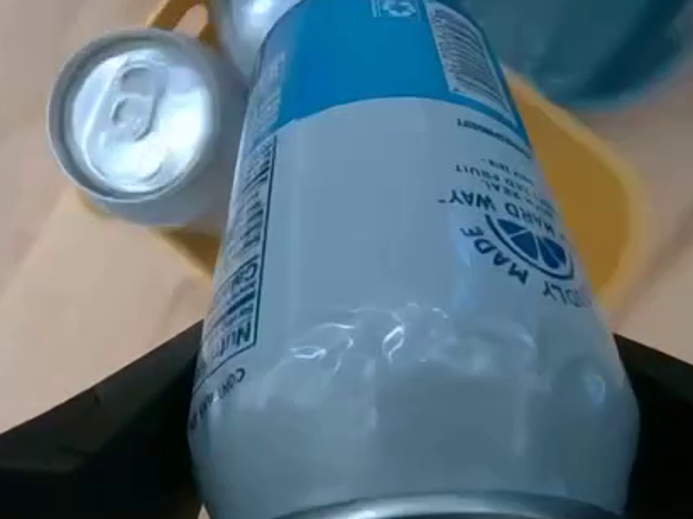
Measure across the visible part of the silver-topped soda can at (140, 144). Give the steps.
Physical span ≈ 6.2 cm
Edges: (127, 219), (160, 31)
Apparent span = √((160 - 127)² + (219 - 31)²) = 191 px
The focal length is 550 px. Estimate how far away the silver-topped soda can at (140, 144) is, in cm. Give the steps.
Distance = focal length · physical span / apparent span = 550 · 6.2 / 191 = 17.9 cm
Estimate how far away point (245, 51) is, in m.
0.169
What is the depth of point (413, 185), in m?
0.078
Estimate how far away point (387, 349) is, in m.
0.063
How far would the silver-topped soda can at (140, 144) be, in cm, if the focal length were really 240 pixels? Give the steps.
Distance = focal length · physical span / apparent span = 240 · 6.2 / 191 = 7.8 cm
